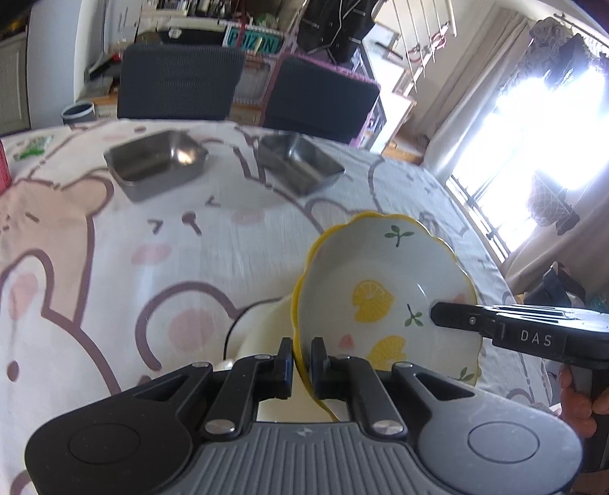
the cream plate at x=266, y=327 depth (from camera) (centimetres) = 22.4
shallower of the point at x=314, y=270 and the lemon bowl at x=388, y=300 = point at x=314, y=270
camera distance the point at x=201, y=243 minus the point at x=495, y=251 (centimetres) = -188.9
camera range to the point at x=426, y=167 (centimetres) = 257.0
